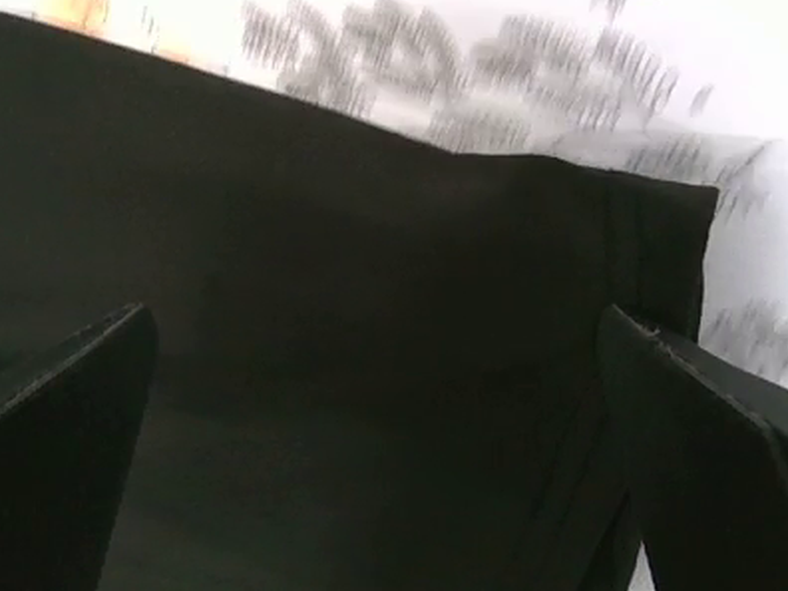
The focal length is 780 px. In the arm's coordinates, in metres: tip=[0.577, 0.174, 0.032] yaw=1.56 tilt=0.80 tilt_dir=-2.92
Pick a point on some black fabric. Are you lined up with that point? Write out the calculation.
Black fabric: pixel (375, 500)
Where the gripper would land if it went straight down: (389, 310)
Offset right in the image ≈ -0.005 m
Offset up in the image ≈ -0.043 m
Image right, in the arm's axes = (cos(yaw), sin(yaw)) = (cos(1.56), sin(1.56)) = (0.011, 1.000)
Image up, in the arm's axes = (-sin(yaw), cos(yaw)) = (-1.000, 0.011)
Move = offset right · image right + offset up · image up = -0.005 · (0.011, 1.000) + (-0.043) · (-1.000, 0.011) = (0.043, -0.005) m
New position = tip + move = (0.577, 0.174) + (0.043, -0.005) = (0.620, 0.169) m
Length of the move = √(0.043² + (-0.005)²) = 0.043 m
Lined up (within 0.02 m)? 0.043 ≥ 0.02, so no
